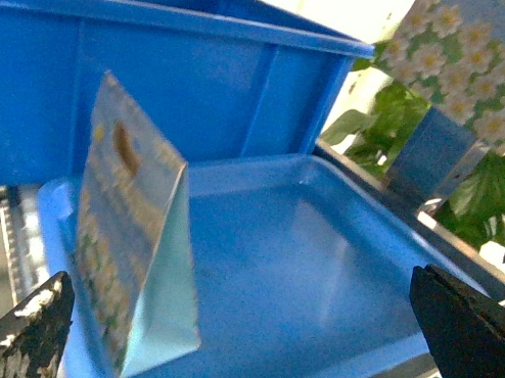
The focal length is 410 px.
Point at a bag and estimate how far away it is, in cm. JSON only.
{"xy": [134, 253], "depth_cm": 22.8}
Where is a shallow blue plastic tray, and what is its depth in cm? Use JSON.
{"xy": [305, 263], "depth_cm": 40.2}
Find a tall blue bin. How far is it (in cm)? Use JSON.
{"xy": [0, 33], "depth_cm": 29.2}
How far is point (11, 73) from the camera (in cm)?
31.2
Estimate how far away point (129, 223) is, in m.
0.23
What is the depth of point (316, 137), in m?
0.54
